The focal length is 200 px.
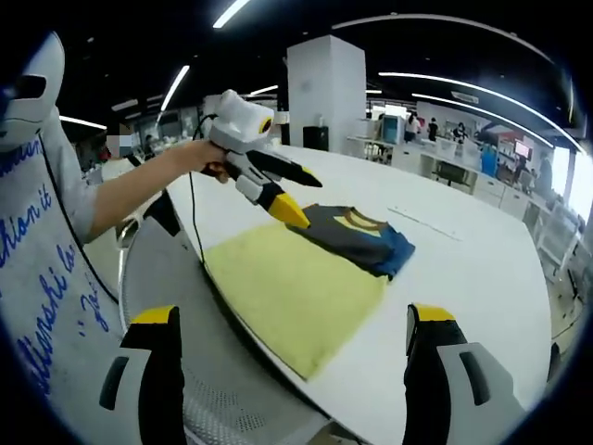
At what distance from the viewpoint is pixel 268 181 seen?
8.24 inches

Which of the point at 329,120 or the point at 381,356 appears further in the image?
the point at 329,120

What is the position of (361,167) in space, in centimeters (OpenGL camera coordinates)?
(40.8, 32.9, -108.1)

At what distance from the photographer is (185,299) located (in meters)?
0.328

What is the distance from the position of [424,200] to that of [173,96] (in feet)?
22.416

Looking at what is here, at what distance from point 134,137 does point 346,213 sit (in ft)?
22.983

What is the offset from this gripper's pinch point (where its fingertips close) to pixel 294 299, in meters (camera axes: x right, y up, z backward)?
(-0.009, -0.080, -0.199)

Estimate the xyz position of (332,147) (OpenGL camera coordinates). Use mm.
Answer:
(636, 1214, -2976)

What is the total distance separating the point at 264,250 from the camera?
1.477ft

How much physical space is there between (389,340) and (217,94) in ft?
22.881

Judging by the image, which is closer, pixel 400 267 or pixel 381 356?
pixel 381 356

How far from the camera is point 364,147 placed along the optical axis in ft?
10.751

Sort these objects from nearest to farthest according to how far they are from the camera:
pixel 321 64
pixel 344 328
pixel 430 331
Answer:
pixel 430 331 < pixel 344 328 < pixel 321 64

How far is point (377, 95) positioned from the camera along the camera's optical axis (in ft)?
17.464

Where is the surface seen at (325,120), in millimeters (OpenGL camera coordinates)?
(524, 1642, -2804)

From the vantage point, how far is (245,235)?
505mm

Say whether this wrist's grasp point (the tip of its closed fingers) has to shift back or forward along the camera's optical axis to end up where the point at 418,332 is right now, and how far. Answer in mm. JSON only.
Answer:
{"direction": "back", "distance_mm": 59}

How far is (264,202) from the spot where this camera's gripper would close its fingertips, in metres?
0.114

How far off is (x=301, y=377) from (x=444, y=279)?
35.7 centimetres

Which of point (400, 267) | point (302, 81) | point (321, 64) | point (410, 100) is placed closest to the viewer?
point (400, 267)

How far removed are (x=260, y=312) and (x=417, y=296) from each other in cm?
29.5

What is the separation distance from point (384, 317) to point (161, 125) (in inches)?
272.04

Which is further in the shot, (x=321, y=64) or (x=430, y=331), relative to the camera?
(x=321, y=64)

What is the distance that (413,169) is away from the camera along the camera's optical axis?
2.052m

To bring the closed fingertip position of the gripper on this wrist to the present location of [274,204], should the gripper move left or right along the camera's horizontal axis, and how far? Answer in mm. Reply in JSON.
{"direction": "left", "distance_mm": 30}

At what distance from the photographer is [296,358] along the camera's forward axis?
23.0 centimetres

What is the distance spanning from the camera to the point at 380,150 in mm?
3258
